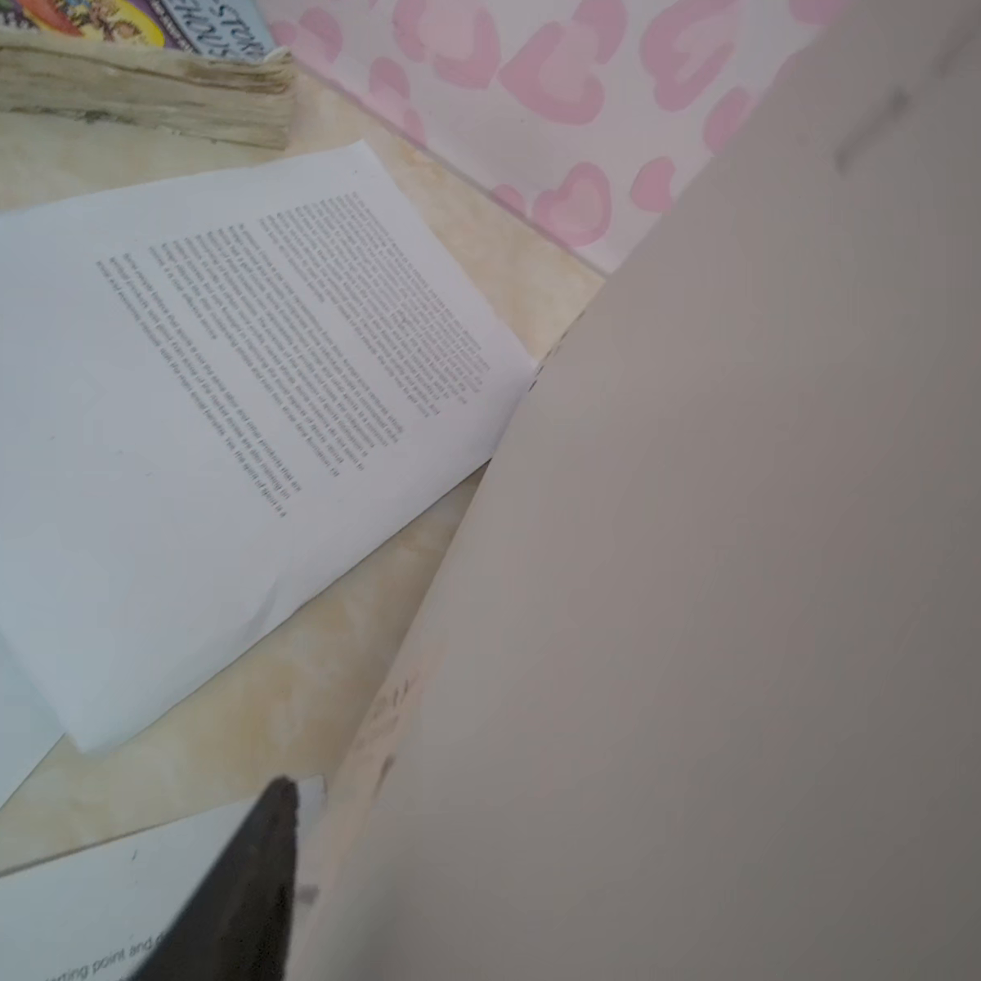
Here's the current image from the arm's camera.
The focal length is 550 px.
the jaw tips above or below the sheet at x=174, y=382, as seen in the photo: Below.
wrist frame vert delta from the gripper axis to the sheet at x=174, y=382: 18 mm up.
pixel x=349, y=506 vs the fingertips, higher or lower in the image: Higher.
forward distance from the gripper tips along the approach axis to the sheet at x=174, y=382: 178 mm.
